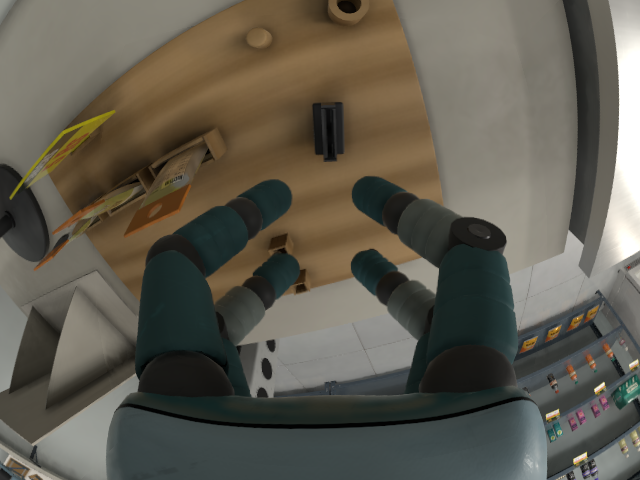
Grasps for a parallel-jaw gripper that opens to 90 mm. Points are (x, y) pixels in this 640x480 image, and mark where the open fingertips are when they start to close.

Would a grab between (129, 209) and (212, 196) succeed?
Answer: Yes

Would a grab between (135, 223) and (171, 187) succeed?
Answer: No

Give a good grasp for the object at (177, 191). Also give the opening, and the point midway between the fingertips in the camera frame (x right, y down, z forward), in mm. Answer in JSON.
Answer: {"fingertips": [[148, 174], [183, 224]], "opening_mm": 46, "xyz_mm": [-112, -29, 189]}

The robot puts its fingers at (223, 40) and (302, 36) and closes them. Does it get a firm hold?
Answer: Yes

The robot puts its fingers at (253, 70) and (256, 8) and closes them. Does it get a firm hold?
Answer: Yes

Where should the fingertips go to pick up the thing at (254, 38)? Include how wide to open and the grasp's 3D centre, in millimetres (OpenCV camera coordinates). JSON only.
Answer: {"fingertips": [[251, 59], [273, 19]], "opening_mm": 37, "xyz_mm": [-45, -156, 184]}

